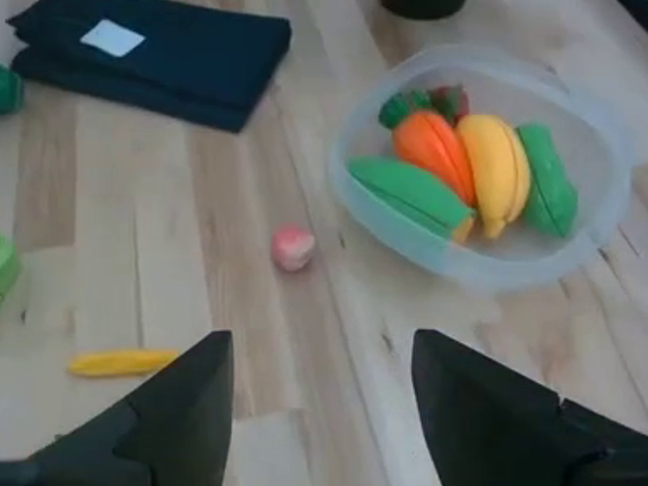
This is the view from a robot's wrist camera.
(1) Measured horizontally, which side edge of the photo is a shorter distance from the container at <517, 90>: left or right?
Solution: right
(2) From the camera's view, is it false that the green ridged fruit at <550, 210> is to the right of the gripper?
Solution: no
